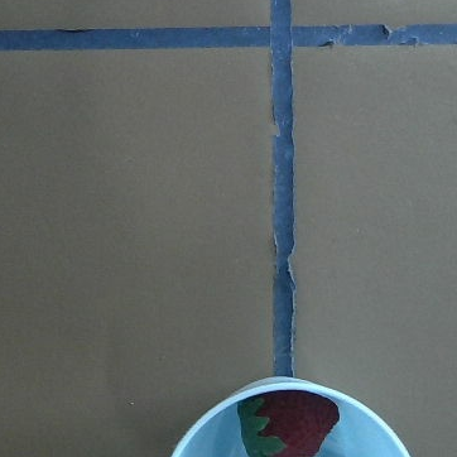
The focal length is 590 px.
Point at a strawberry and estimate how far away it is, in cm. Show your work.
Position in the image: (285, 426)
Edges: (243, 438), (337, 420)
Size in the image = √((337 − 243)² + (438 − 420)²) = 96 px
Real size ≈ 3.8 cm
Distance from the camera = focal length × real size / size in the image = 590 × 3.8 / 96 = 23.4 cm
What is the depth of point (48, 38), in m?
0.27
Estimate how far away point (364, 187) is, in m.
0.26
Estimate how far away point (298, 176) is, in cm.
26.2
